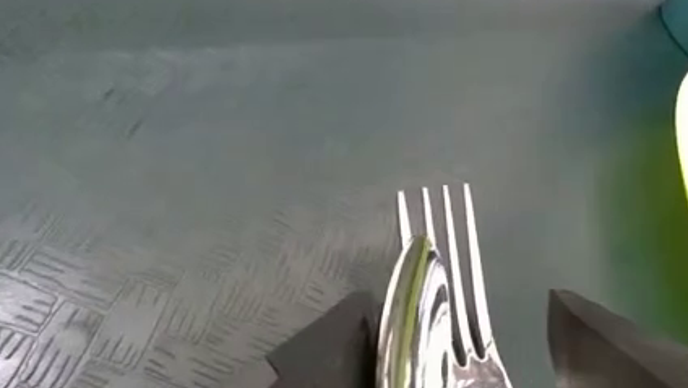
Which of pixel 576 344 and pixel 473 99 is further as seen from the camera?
pixel 473 99

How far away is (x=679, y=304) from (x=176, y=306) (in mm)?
169

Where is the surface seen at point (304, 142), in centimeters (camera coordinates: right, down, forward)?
(-1.0, -1.4, 14.3)

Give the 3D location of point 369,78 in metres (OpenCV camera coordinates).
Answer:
(0.008, -0.036, 0.166)

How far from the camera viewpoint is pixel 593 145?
202mm

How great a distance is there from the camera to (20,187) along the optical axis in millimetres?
109

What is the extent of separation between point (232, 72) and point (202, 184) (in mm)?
36

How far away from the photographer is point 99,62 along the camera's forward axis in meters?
0.130

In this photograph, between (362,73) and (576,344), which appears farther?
(362,73)

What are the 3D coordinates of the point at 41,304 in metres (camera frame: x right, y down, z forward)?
(-0.054, 0.020, 0.100)

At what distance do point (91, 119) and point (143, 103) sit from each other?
0.012m

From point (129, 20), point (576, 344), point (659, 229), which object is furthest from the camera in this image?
point (659, 229)

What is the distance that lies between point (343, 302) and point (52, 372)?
0.168 ft

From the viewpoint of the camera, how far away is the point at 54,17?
0.132 meters

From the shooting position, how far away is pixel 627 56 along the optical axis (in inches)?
10.02

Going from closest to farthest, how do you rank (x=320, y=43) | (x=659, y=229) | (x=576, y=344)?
(x=576, y=344), (x=320, y=43), (x=659, y=229)

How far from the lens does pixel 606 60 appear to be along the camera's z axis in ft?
0.795

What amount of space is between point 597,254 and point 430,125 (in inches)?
2.85

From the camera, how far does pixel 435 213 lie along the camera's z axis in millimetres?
148

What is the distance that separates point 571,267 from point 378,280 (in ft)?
0.236

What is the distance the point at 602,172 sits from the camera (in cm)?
19.5

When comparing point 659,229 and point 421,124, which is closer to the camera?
point 421,124

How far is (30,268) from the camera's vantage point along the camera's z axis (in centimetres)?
10.2
